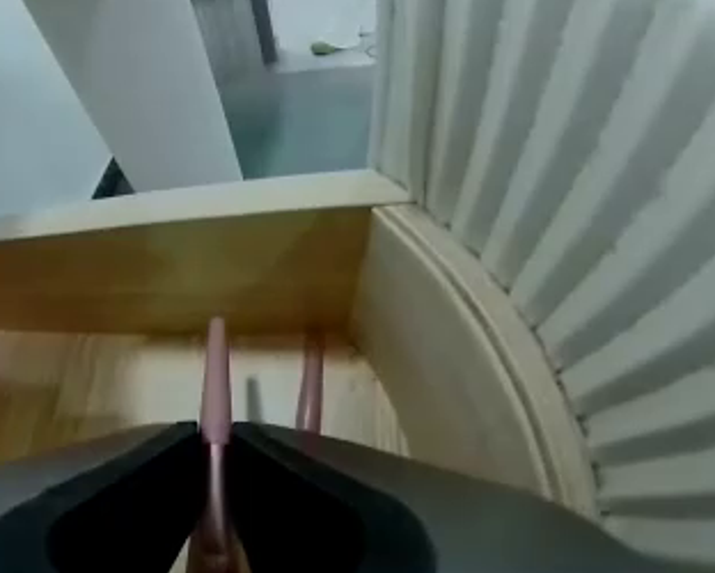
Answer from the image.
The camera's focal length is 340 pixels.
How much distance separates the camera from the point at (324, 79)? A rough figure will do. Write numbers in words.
One hundred twenty-five centimetres.

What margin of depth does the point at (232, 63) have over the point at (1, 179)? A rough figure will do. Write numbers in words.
Seventy-seven centimetres.

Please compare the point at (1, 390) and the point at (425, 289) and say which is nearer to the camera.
The point at (425, 289).

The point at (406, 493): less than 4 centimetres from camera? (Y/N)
N.

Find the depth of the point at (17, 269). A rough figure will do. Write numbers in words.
Ten centimetres.

